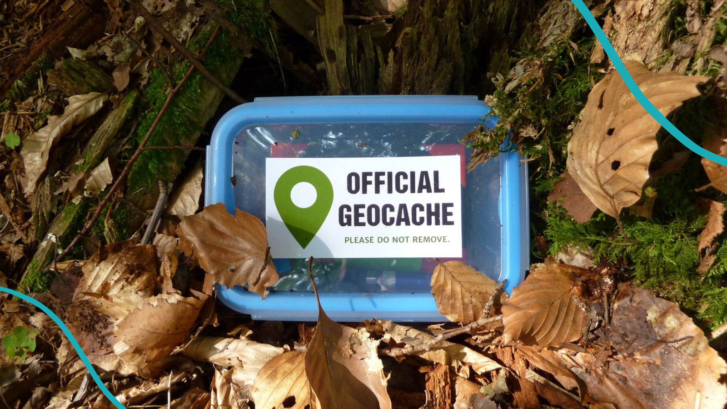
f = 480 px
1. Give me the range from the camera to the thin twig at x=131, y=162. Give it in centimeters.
The depth is 31.9 cm.
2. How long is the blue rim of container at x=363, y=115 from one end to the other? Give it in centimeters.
Around 20.5 cm, longest side.
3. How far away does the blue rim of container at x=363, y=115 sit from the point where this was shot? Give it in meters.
0.304 m.
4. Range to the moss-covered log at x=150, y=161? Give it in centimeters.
About 32.4 cm from the camera.
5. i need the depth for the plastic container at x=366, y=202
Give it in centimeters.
It's 30.0 cm away.
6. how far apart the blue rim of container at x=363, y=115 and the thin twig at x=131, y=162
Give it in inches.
Best guess: 6.2 in.
